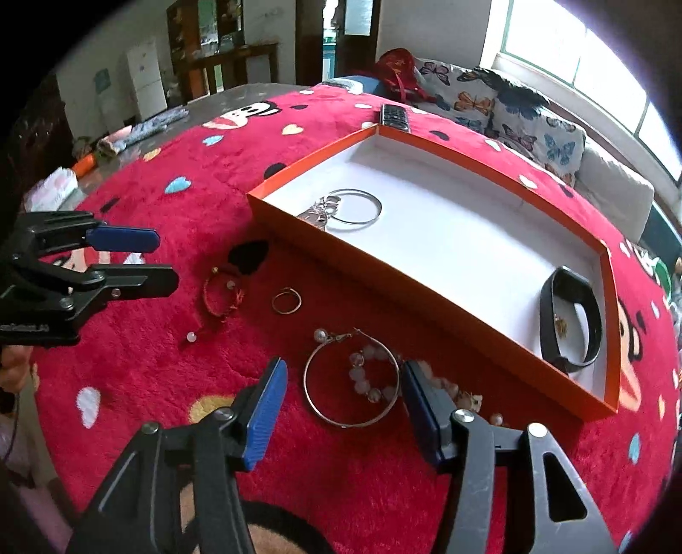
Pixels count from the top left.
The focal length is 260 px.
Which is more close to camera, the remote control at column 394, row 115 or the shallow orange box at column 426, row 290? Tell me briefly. Going with the shallow orange box.
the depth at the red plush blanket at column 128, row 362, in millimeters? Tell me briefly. 123 mm, roughly.
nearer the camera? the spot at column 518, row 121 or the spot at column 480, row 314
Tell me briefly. The spot at column 480, row 314, I think.
